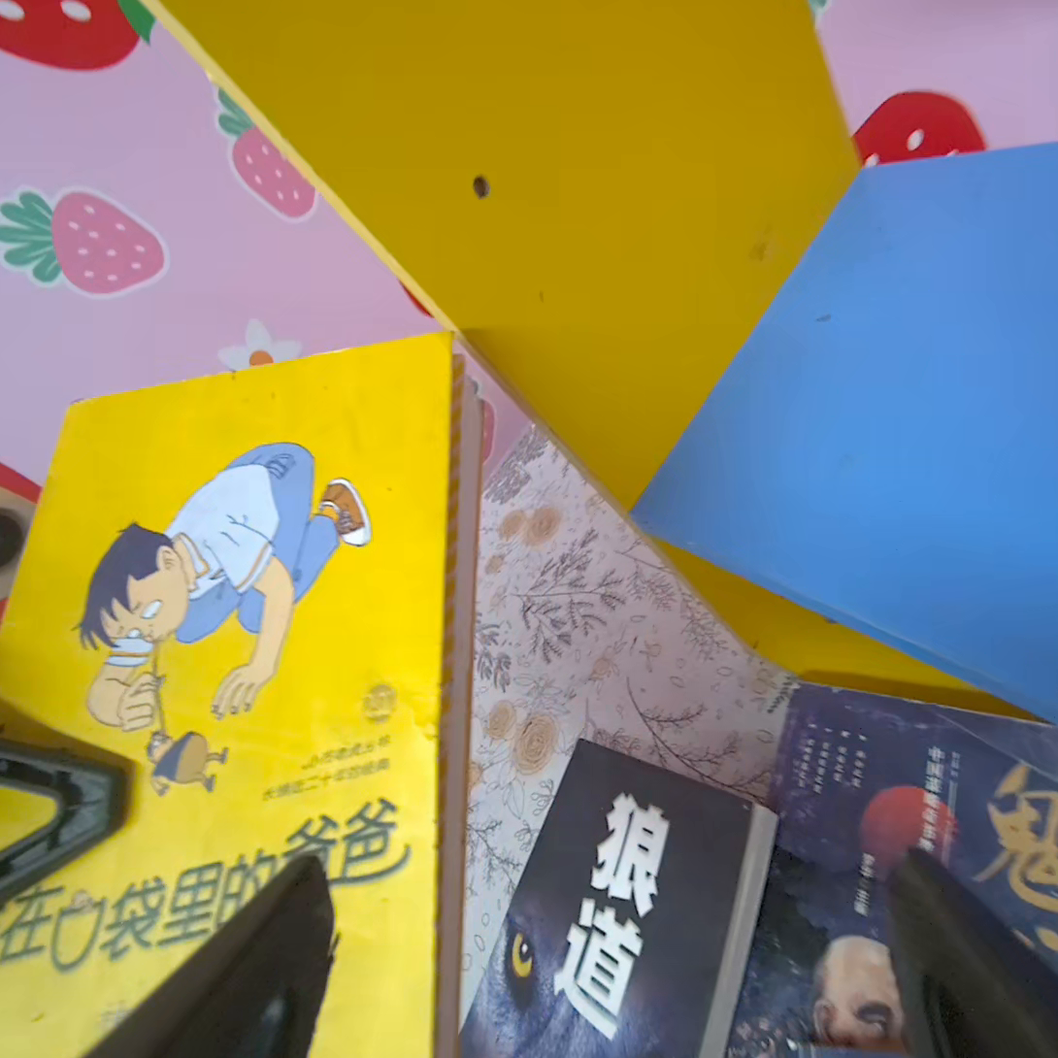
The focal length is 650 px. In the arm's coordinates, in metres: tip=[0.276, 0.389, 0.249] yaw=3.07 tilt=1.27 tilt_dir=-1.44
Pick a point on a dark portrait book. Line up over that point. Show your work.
Dark portrait book: at (598, 1021)
Going straight down, the gripper lands at: (826, 996)
Gap right in the image ~ -0.146 m
Gap up in the image ~ 0.019 m (as if seen from straight overhead; perspective puts the point's pixel below the landing spot)
Image right, in the arm's axes = (cos(yaw), sin(yaw)) = (cos(3.07), sin(3.07)) = (-0.997, 0.072)
Image up, in the arm's axes = (-sin(yaw), cos(yaw)) = (-0.072, -0.997)
Move = gap right * image right + gap up * image up = -0.146 * (-0.997, 0.072) + 0.019 * (-0.072, -0.997) = (0.144, -0.029) m
Goal = tip + move = (0.276, 0.389) + (0.144, -0.029) = (0.420, 0.360) m
Length of the move = sqrt(0.144**2 + (-0.029)**2) = 0.147 m
Lined up already (within 0.02 m)? 0.147 >= 0.02, so no
